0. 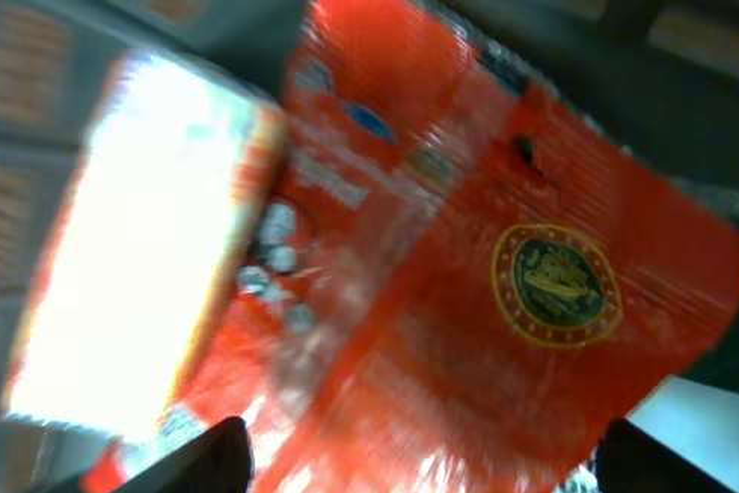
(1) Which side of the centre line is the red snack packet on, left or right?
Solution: right
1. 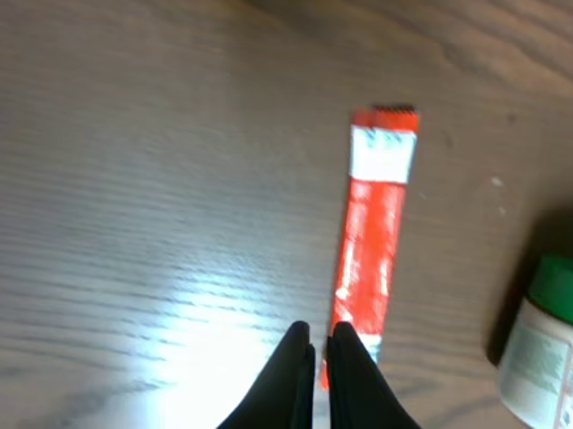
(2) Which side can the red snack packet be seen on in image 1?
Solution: right
